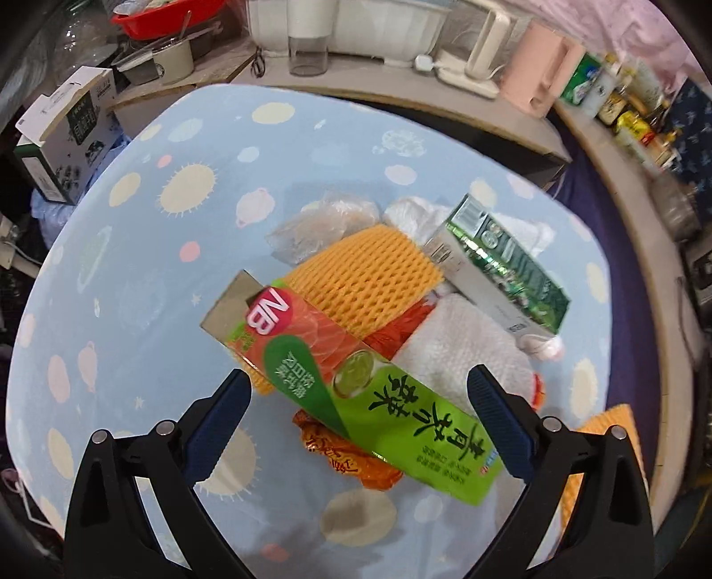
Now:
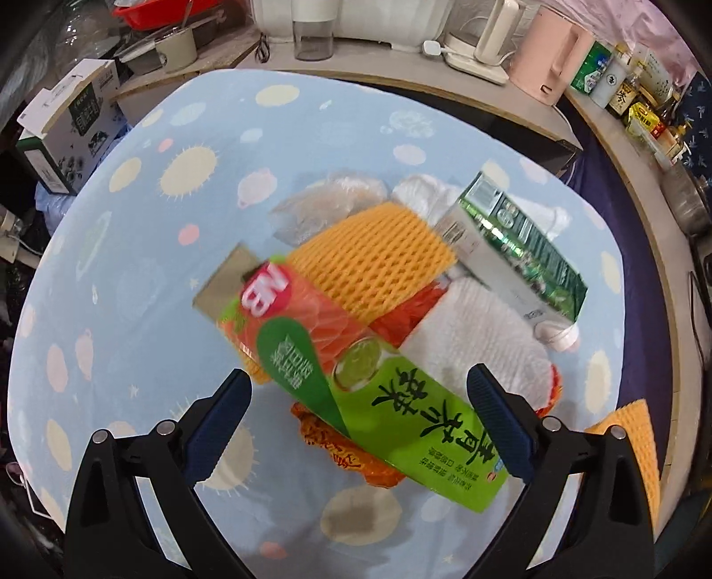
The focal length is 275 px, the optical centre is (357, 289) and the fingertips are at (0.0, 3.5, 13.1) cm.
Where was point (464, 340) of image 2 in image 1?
[451, 352]
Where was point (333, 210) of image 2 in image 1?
[329, 232]
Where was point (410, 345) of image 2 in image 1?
[401, 358]
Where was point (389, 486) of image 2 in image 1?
[384, 489]
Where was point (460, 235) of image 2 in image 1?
[447, 256]
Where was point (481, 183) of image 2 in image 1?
[467, 206]
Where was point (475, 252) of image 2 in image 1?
[461, 271]
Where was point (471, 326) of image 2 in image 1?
[457, 340]
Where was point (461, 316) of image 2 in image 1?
[448, 330]
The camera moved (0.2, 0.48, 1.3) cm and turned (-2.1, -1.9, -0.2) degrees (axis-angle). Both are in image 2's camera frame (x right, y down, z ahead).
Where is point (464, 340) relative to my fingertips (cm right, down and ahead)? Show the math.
Same point in image 1: (451, 352)
Lens distortion: small
Without the rotation = (451, 352) rotated by (2.1, 1.9, 0.2) degrees = (460, 343)
Shift in x = 460 − 464 = -4 px, too small to triangulate
Depth ≈ 14.0 cm
Right of the camera ≈ 5.9 cm
Down from the camera ≈ 2.8 cm
Offset = (right, down, depth) − fingertips = (5.9, 2.8, 14.0) − (0.0, 3.5, 13.1) = (5.9, -0.7, 0.9) cm
Would closing now pinch that exact spot? no
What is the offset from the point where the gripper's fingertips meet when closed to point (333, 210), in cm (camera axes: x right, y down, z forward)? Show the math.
Same point in image 1: (329, 232)
Lens distortion: too large to triangulate
Depth ≈ 17.5 cm
Right of the camera ≈ -1.5 cm
Down from the camera ≈ -5.2 cm
Offset = (right, down, depth) − fingertips = (-1.5, -5.2, 17.5) − (0.0, 3.5, 13.1) = (-1.5, -8.7, 4.4) cm
Would closing now pinch that exact spot? no
